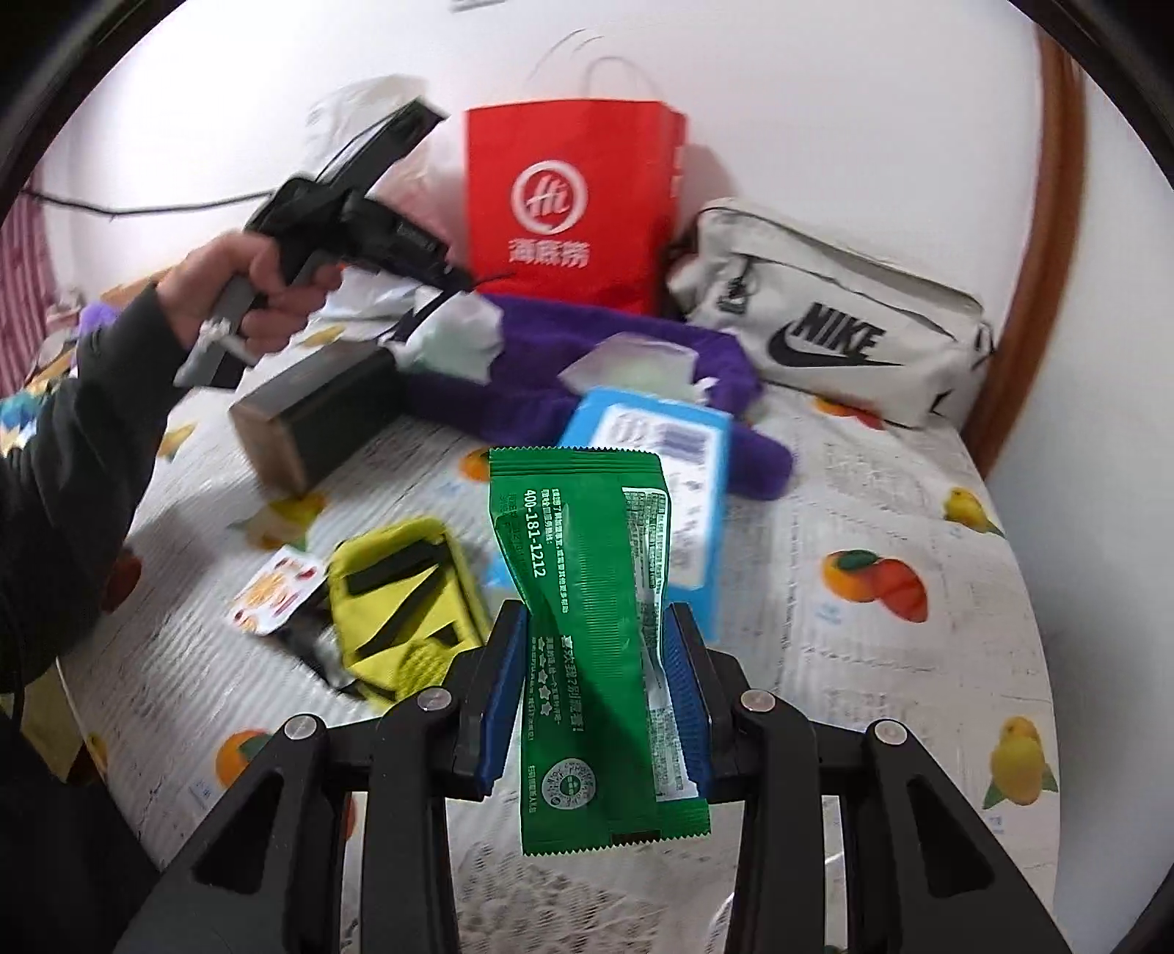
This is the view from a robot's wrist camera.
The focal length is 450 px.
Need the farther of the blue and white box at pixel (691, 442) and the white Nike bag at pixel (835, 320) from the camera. the white Nike bag
